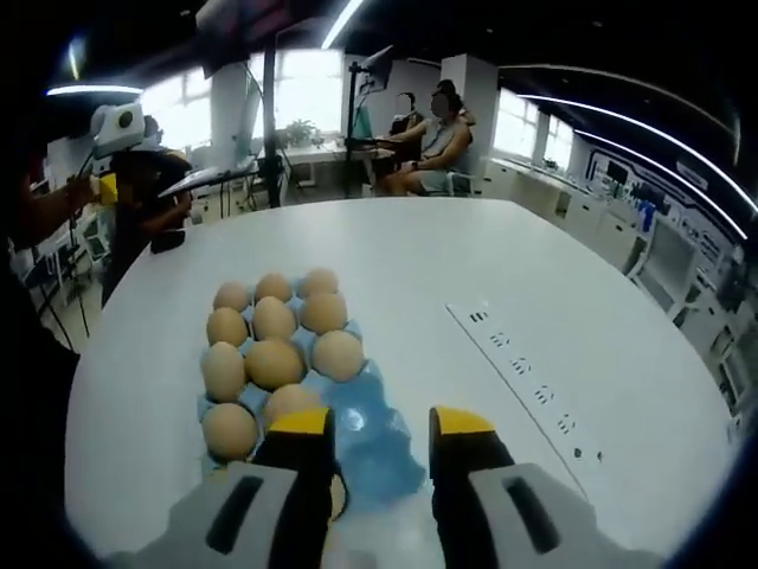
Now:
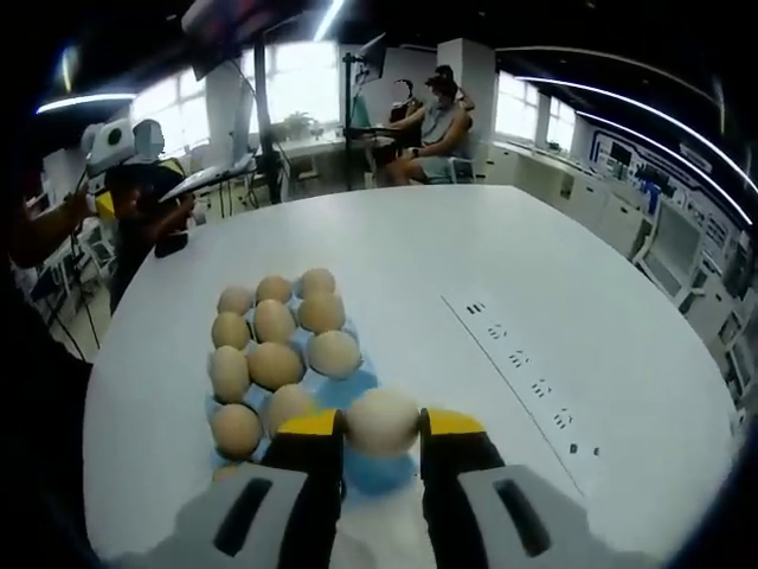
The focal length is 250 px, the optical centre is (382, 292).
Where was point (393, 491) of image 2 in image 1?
[400, 499]
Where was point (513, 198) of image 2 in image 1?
[513, 213]
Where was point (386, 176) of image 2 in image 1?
[385, 188]
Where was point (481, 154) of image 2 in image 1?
[479, 170]
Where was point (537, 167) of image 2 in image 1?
[534, 185]
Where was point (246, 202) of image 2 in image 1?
[244, 206]
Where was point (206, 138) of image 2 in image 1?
[208, 139]
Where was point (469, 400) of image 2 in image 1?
[474, 406]
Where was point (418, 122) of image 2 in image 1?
[419, 136]
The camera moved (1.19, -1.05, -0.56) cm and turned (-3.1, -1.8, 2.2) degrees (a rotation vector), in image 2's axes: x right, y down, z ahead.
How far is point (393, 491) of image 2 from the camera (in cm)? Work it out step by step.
Match in image 1: (400, 499)
Lens distortion: too large to triangulate
Depth by eye ≈ 12.0 cm
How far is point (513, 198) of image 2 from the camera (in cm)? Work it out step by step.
Match in image 1: (513, 213)
Lens distortion: too large to triangulate
Depth by eye ≈ 68.7 cm
